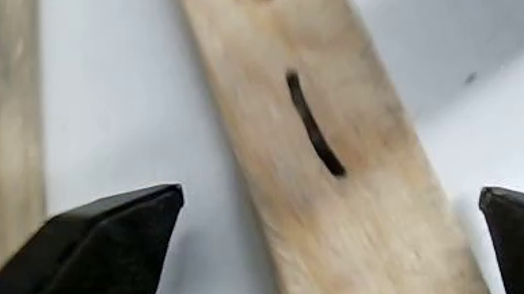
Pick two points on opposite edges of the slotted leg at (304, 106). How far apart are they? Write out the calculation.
Physical size ≈ 3.8 cm
Edge pixels: (228, 133), (387, 78)
Size in the image = √((387 − 228)² + (133 − 78)²) = 168 px
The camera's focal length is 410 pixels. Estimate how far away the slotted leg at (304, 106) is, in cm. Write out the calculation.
Distance from the camera = focal length × physical size ÷ size in the image = 410 × 3.8 ÷ 168 = 9.3 cm
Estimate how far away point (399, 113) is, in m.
0.092
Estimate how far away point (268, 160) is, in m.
0.089
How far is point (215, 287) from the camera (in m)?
0.098
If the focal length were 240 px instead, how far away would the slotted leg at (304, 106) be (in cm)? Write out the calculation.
Distance from the camera = focal length × physical size ÷ size in the image = 240 × 3.8 ÷ 168 = 5.4 cm
